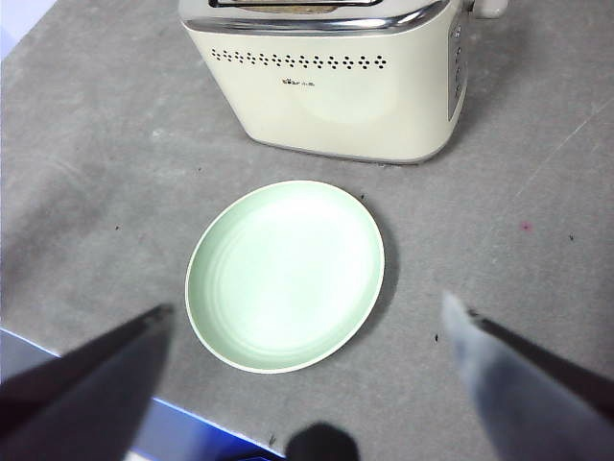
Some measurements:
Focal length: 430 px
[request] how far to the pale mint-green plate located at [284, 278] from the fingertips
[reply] 30.2 centimeters
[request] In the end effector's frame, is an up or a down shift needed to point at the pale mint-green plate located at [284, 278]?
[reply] down
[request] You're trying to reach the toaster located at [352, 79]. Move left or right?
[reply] right
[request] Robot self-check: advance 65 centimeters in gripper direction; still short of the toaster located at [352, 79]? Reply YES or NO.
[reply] NO
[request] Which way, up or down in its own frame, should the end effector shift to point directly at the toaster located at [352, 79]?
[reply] up
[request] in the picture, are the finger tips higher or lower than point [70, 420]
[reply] higher
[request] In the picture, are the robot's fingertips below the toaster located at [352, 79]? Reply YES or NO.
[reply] YES
